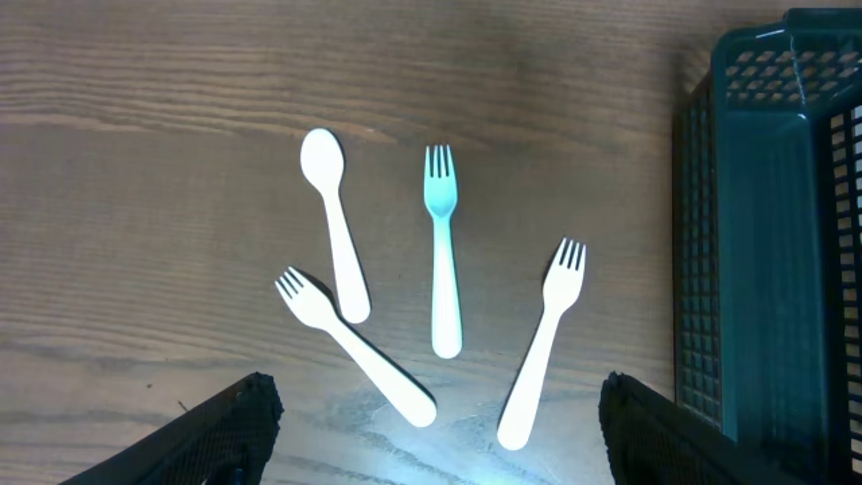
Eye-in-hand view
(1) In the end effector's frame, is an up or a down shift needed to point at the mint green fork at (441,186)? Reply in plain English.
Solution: Move the gripper down.
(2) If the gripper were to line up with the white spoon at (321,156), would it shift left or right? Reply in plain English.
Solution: Easy: left.
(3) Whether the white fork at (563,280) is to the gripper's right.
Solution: Yes.
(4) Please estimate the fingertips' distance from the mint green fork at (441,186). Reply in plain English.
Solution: I'd put it at 257mm.
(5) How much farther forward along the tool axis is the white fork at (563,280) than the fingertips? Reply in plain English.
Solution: Looks like 208mm.
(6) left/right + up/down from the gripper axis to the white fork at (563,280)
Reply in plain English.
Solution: Move 96mm to the right and 95mm down.
